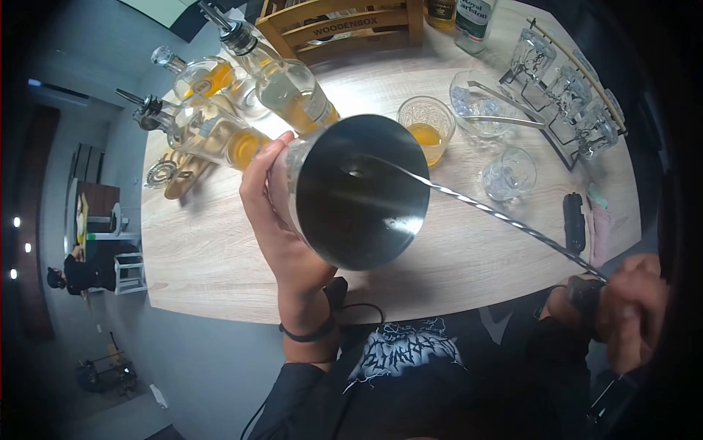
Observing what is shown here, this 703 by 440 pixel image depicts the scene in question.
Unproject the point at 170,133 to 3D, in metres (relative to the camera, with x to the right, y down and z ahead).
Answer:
(-0.236, -0.139, 0.247)

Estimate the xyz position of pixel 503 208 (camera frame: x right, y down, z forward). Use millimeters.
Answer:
(292, -31, 298)

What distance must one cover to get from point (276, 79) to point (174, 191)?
1.300 feet

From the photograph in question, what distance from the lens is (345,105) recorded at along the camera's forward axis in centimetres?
38.2

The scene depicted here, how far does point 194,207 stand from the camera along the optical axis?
19.27 inches

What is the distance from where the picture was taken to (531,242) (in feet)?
0.910

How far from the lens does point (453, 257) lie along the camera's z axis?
1.057 feet

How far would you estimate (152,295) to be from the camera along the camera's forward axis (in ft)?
1.793

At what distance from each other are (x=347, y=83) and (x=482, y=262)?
16.13 inches

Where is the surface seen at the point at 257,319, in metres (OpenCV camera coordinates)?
(-0.156, 0.194, 0.433)

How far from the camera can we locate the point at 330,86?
1.266ft

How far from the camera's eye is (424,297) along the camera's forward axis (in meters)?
0.335

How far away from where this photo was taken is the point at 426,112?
284 millimetres

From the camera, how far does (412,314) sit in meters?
0.340

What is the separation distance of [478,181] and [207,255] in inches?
22.73
